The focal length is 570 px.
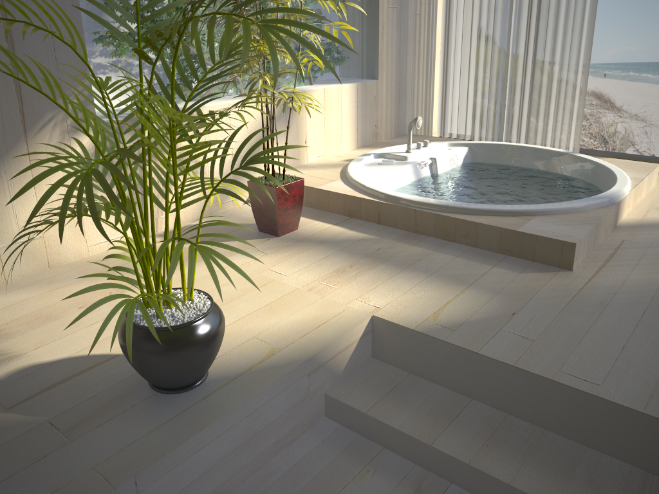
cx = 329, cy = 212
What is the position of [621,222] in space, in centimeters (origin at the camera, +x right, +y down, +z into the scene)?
(149, 5, 290)

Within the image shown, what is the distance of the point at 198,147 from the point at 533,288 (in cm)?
147

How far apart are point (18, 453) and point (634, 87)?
14045mm

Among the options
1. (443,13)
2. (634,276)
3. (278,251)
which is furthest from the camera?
(443,13)

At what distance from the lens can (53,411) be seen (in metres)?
1.57

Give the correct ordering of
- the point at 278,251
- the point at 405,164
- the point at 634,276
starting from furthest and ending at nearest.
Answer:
the point at 405,164 > the point at 278,251 > the point at 634,276

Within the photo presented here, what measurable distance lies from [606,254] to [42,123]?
8.15 ft

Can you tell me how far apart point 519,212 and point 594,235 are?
33cm

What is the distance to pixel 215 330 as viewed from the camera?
1.60 metres

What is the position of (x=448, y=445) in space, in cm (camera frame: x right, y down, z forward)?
(35, 68, 165)

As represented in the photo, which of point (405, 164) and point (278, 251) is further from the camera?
point (405, 164)

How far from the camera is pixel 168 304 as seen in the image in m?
1.63

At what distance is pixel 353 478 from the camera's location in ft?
5.46

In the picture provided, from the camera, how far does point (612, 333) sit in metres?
1.90

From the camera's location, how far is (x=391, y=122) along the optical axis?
4.40 m

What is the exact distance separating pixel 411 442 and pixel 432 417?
0.38ft

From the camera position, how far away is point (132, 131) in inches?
106

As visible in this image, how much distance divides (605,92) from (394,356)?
42.4 ft

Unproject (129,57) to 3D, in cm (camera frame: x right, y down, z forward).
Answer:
(-93, -72, 266)

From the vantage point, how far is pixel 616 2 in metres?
12.3

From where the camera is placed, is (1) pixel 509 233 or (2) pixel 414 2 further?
(2) pixel 414 2

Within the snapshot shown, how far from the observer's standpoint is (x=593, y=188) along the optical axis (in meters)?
3.42

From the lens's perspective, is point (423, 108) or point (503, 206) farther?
point (423, 108)
